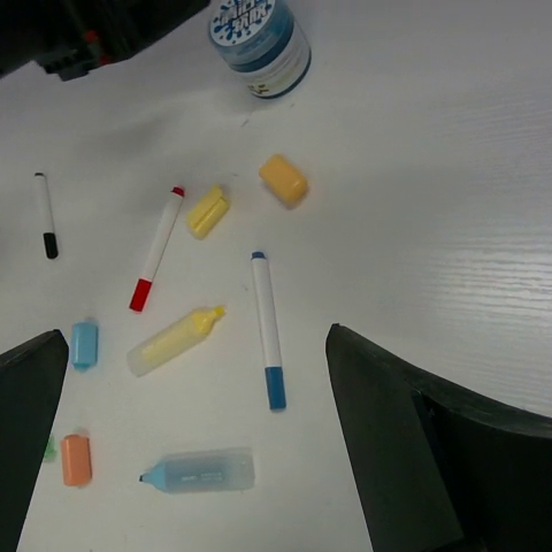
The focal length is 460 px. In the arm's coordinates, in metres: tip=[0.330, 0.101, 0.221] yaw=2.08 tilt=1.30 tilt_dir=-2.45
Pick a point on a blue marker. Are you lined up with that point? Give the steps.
Blue marker: pixel (261, 270)
Where the gripper would land, going straight down: (365, 396)
Offset right in the image ≈ -0.065 m
Offset up in the image ≈ 0.101 m
Image right, in the arm's axes = (cos(yaw), sin(yaw)) = (cos(2.08), sin(2.08)) = (-0.487, 0.873)
Image up, in the arm's axes = (-sin(yaw), cos(yaw)) = (-0.873, -0.487)
Move = offset right × image right + offset up × image up = -0.065 × (-0.487, 0.873) + 0.101 × (-0.873, -0.487) = (-0.057, -0.106) m
Goal = tip + move = (0.330, 0.101) + (-0.057, -0.106) = (0.273, -0.005) m
Length of the move = √((-0.057)² + (-0.106)²) = 0.120 m
Lined up (within 0.02 m)? 0.120 ≥ 0.02, so no
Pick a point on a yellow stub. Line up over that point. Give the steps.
Yellow stub: pixel (211, 209)
Where the gripper would land, going straight down: (365, 396)
Offset right in the image ≈ -0.104 m
Offset up in the image ≈ 0.161 m
Image right, in the arm's axes = (cos(yaw), sin(yaw)) = (cos(2.08), sin(2.08)) = (-0.487, 0.873)
Image up, in the arm's axes = (-sin(yaw), cos(yaw)) = (-0.873, -0.487)
Move = offset right × image right + offset up × image up = -0.104 × (-0.487, 0.873) + 0.161 × (-0.873, -0.487) = (-0.090, -0.169) m
Goal = tip + move = (0.330, 0.101) + (-0.090, -0.169) = (0.240, -0.068) m
Length of the move = √((-0.090)² + (-0.169)²) = 0.191 m
Lined up before the move (within 0.02 m)? 0.191 ≥ 0.02, so no
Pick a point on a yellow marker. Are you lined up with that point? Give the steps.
Yellow marker: pixel (188, 332)
Where the gripper would land, going straight down: (365, 396)
Offset right in the image ≈ -0.133 m
Offset up in the image ≈ 0.058 m
Image right, in the arm's axes = (cos(yaw), sin(yaw)) = (cos(2.08), sin(2.08)) = (-0.487, 0.873)
Image up, in the arm's axes = (-sin(yaw), cos(yaw)) = (-0.873, -0.487)
Move = offset right × image right + offset up × image up = -0.133 × (-0.487, 0.873) + 0.058 × (-0.873, -0.487) = (0.014, -0.144) m
Goal = tip + move = (0.330, 0.101) + (0.014, -0.144) = (0.344, -0.043) m
Length of the move = √(0.014² + (-0.144)²) = 0.145 m
Lined up (within 0.02 m)? 0.145 ≥ 0.02, so no
